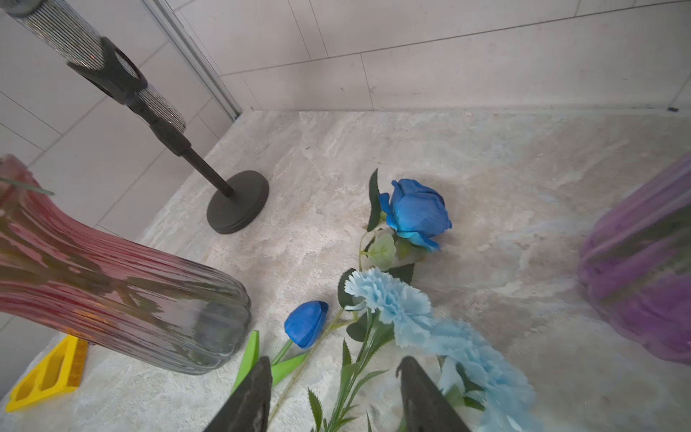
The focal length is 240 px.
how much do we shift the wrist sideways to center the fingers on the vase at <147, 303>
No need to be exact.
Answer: left by 17 centimetres
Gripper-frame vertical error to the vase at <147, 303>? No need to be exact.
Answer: down by 6 centimetres
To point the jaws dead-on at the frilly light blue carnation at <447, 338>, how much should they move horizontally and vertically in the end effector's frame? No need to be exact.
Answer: right by 7 centimetres, down by 5 centimetres
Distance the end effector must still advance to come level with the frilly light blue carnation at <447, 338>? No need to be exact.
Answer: roughly 5 centimetres
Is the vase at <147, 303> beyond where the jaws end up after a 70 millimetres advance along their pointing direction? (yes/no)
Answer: yes
